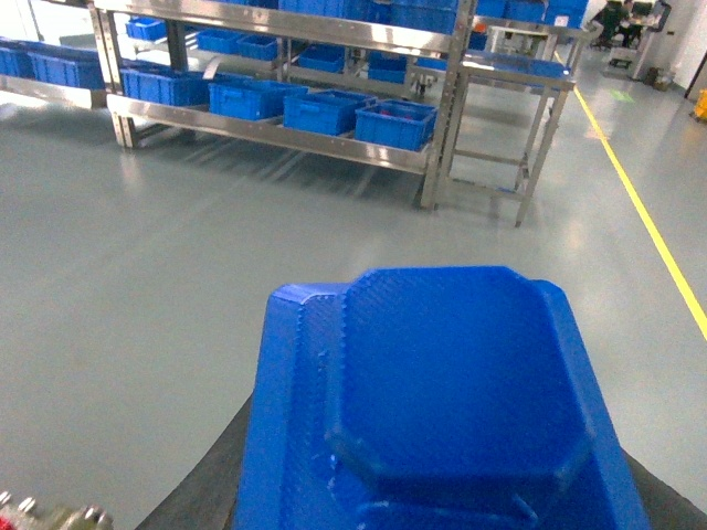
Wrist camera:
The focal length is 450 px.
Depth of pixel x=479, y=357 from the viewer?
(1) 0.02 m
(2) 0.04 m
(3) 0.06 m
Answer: 3
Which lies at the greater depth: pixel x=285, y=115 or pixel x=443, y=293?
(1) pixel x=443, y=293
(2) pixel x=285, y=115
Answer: 2
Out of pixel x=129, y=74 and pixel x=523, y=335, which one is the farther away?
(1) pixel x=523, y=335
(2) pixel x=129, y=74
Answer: 2
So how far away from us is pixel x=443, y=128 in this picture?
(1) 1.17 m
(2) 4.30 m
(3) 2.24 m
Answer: 3
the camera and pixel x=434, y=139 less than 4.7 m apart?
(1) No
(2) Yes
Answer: 2
